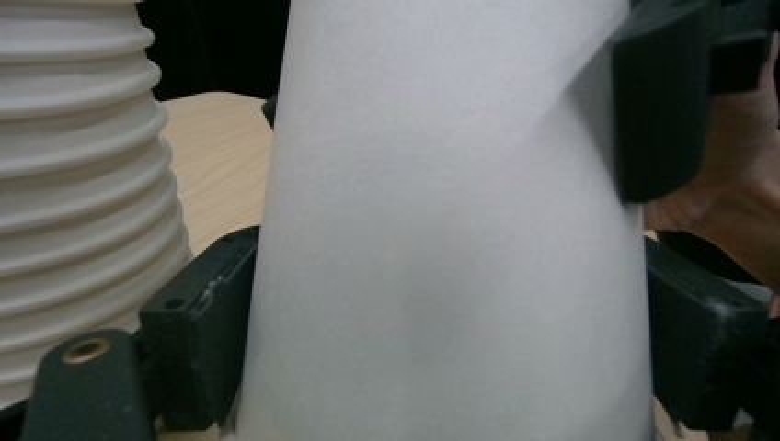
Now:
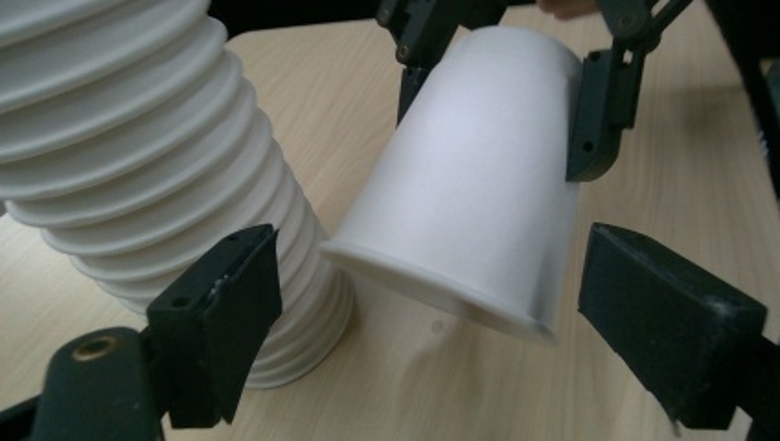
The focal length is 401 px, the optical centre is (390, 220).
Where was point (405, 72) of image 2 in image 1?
moved
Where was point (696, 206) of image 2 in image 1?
hidden
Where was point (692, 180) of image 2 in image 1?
hidden
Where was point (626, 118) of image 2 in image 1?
moved
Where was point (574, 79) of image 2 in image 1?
moved
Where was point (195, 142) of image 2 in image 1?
[25, 75]
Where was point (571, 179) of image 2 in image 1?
moved
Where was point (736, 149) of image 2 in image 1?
hidden
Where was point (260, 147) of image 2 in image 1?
[133, 132]
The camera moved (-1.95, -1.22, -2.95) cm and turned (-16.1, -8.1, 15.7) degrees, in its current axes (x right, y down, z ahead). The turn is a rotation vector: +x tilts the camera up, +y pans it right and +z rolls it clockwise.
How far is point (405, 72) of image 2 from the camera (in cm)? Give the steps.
Same point in image 1: it moved, so can't triangulate
Depth by eye ≈ 17.4 cm
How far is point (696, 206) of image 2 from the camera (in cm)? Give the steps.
Same point in image 1: hidden, so can't triangulate
Depth by eye ≈ 21.9 cm
